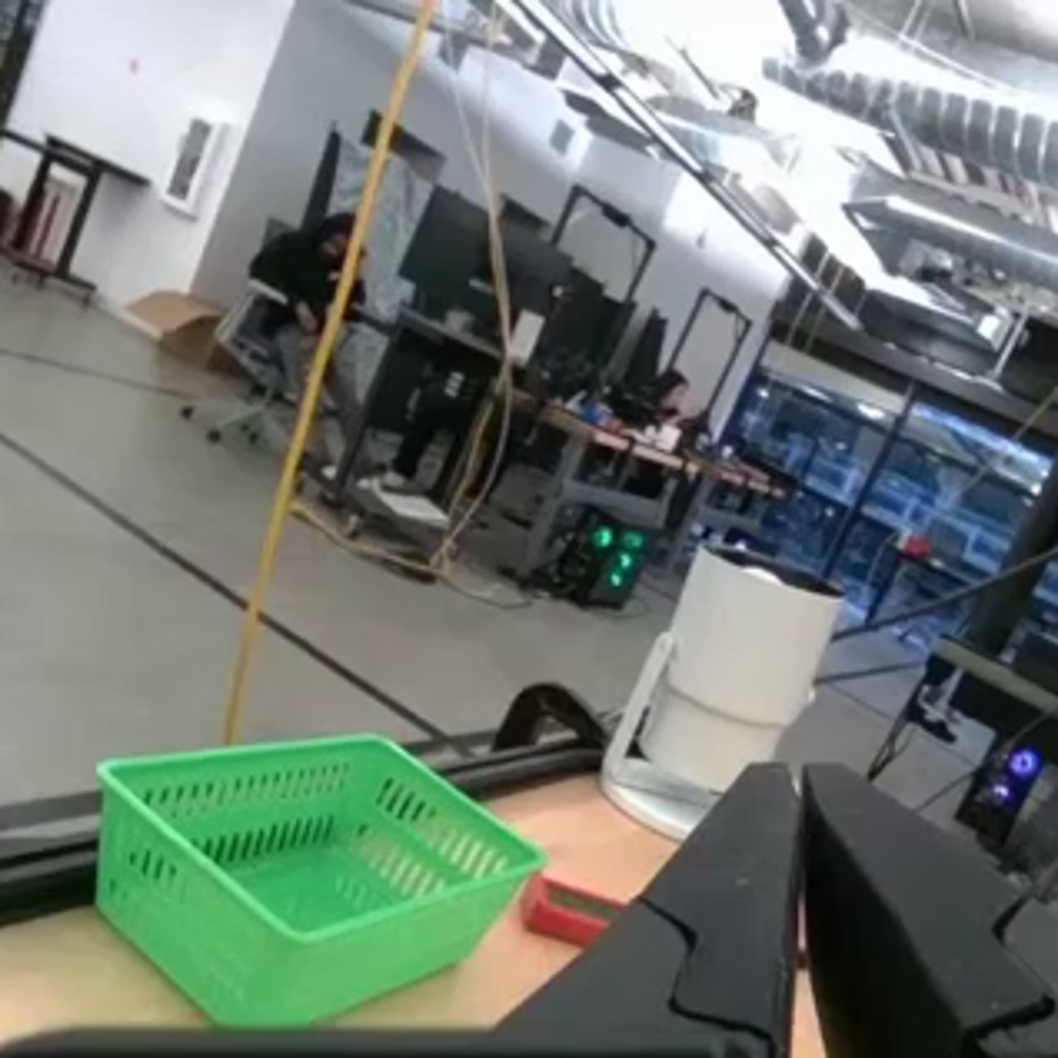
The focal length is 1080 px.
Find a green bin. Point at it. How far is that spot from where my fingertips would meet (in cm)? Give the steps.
Where the fingertips would meet: at (790, 797), depth: about 11.0 cm
Green bin: at (307, 876), depth: about 46.8 cm
Forward = object depth - fingertip depth = 46.8 - 11.0 = 35.8 cm
Right of the fingertips: about -17.6 cm
Down from the fingertips: about 9.8 cm
Total distance = sqrt(forward^2 + right^2 + down^2) = sqrt(35.8^2 + (-17.6)^2 + 9.8^2) = 41.1 cm
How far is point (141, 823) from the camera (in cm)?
36.4
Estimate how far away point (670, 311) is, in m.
4.85
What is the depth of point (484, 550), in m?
4.62
